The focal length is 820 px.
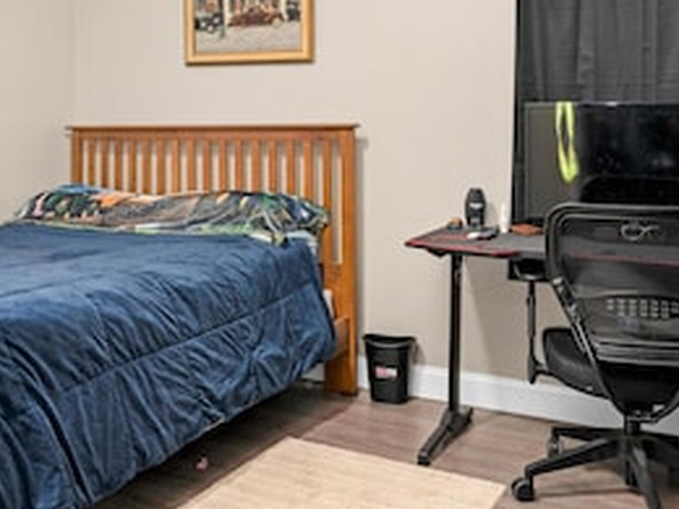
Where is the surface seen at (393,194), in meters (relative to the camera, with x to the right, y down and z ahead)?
(0.24, -0.28, 3.77)

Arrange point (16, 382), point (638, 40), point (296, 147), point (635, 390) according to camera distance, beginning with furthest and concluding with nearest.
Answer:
point (296, 147) → point (638, 40) → point (635, 390) → point (16, 382)

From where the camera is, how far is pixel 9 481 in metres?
1.94

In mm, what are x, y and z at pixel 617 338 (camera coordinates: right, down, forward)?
(817, 234, 2559)

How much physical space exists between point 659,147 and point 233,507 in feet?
6.28

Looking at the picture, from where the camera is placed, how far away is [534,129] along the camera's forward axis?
10.6 feet

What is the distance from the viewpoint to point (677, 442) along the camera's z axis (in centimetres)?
300

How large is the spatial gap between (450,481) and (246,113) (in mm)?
2022

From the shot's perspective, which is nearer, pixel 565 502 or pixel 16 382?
pixel 16 382

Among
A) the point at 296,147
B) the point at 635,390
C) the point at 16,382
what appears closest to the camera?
the point at 16,382

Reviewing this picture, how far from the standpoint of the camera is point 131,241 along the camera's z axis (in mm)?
3355

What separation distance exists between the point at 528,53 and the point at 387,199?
91cm

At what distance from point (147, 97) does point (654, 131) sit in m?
2.55

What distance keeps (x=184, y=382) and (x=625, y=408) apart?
1346 millimetres

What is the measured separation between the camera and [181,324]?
264 cm

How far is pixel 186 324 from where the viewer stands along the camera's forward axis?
8.74 ft

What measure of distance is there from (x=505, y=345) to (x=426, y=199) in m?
0.70

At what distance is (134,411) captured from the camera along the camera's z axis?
93.9 inches

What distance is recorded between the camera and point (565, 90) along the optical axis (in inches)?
131

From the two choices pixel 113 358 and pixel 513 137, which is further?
pixel 513 137

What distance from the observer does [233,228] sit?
11.4 ft

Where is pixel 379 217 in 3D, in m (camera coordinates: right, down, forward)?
(0.18, -0.18, 3.82)
